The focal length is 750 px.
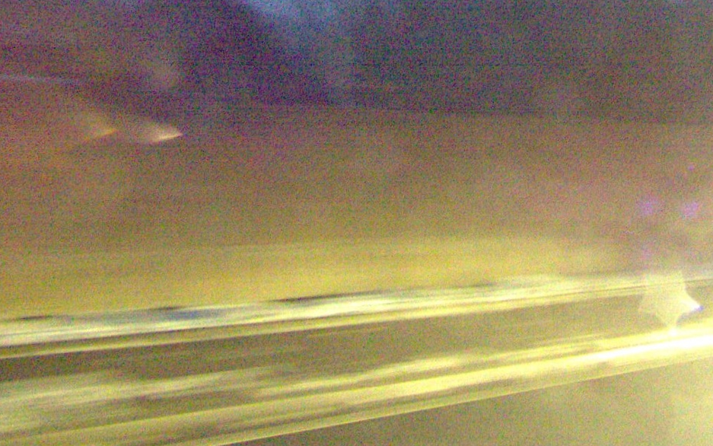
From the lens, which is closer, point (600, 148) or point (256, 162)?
point (256, 162)

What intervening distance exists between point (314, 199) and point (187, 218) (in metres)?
1.14

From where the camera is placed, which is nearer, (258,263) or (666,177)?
(258,263)

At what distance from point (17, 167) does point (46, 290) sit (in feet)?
3.12

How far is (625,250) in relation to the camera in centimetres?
869

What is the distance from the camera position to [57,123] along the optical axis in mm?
6122

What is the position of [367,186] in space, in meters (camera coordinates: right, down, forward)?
(0.11, -0.34, 7.21)

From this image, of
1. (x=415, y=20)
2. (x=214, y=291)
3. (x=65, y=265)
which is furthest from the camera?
(x=415, y=20)

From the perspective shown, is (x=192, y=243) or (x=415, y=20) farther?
(x=415, y=20)

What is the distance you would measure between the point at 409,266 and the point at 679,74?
11.2 m

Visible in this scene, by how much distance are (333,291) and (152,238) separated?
1.69m

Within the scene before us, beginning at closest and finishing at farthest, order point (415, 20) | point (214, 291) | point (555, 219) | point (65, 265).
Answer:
point (65, 265)
point (214, 291)
point (555, 219)
point (415, 20)

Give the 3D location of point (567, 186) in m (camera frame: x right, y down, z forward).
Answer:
(2.37, -0.38, 8.21)

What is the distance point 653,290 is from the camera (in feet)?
25.5

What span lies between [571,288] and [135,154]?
14.3 ft

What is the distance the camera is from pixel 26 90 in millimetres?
6007

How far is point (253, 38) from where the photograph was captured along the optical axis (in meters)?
20.8

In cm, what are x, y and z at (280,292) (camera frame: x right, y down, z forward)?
(-67, 60, 704)

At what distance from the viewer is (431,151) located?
24.4ft

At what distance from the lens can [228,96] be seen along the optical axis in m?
6.58

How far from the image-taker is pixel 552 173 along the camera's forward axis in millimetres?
8100

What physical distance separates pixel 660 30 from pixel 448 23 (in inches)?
241

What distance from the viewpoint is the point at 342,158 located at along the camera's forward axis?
7075 millimetres
